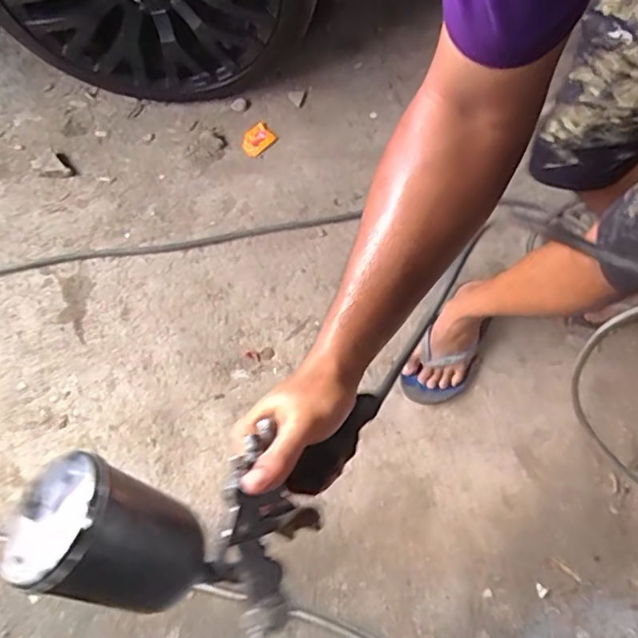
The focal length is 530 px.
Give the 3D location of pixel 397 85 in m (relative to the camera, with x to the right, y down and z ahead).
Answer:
(0.197, -0.584, 1.336)

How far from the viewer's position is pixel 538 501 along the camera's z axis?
102.7cm

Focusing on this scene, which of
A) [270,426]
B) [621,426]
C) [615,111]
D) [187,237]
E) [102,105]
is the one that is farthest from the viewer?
[102,105]

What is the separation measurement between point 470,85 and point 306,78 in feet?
3.42

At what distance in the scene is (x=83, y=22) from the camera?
1.12 m

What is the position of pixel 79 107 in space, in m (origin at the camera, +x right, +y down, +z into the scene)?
(-0.615, -0.545, 1.372)

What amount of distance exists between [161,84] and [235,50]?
0.759ft

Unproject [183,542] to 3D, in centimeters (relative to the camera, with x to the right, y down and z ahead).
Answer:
(-9.1, 14.9, 35.7)

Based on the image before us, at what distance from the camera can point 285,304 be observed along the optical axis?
116.7cm

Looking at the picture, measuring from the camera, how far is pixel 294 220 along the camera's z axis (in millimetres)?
1232

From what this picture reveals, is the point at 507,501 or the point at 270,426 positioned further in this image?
the point at 507,501

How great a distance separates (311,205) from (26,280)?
66.8 centimetres

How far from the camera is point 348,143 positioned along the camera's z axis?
1.29 metres

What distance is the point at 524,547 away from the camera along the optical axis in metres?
1.00

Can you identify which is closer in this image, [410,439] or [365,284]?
[365,284]

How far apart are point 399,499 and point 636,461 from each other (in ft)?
1.58

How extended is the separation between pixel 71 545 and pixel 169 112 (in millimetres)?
1272

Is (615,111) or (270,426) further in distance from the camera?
(615,111)

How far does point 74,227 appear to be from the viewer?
124.8cm

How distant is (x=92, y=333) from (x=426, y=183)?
949mm

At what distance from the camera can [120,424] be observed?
1.10m

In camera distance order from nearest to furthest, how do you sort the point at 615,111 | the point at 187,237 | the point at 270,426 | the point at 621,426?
the point at 270,426, the point at 615,111, the point at 621,426, the point at 187,237

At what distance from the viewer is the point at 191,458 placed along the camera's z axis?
3.495 feet
